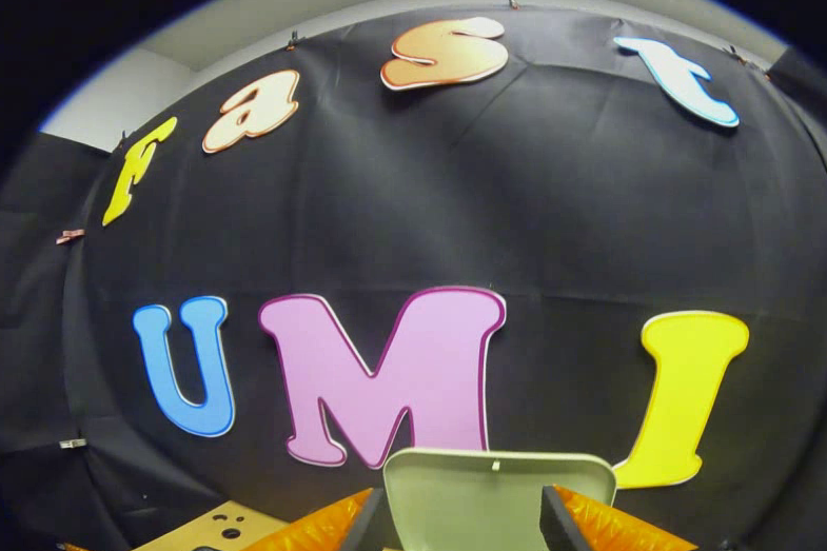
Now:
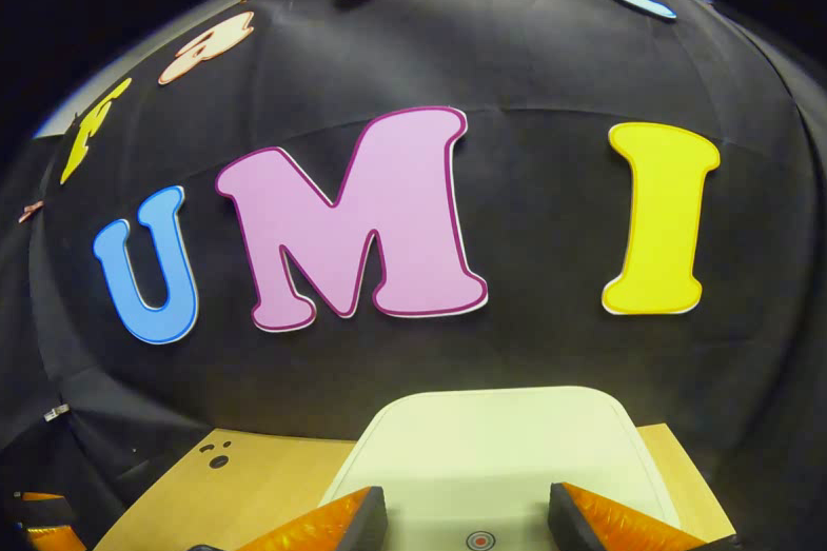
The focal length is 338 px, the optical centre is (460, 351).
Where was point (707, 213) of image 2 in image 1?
[722, 395]
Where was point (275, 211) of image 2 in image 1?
[315, 364]
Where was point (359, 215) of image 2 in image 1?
[395, 390]
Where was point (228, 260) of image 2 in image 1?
[267, 391]
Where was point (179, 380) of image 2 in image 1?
[203, 459]
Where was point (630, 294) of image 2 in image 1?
[634, 473]
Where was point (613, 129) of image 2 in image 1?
[647, 325]
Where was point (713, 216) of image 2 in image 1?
[728, 398]
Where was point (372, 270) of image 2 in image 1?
[402, 437]
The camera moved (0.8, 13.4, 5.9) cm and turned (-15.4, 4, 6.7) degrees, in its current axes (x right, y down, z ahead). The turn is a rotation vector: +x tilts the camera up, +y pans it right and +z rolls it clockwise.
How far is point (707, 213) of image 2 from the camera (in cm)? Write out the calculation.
Same point in image 1: (722, 395)
Lens distortion: too large to triangulate
Depth by eye ≈ 31.5 cm
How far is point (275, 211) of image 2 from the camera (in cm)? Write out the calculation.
Same point in image 1: (315, 364)
Lens distortion: too large to triangulate
Depth by eye ≈ 35.2 cm
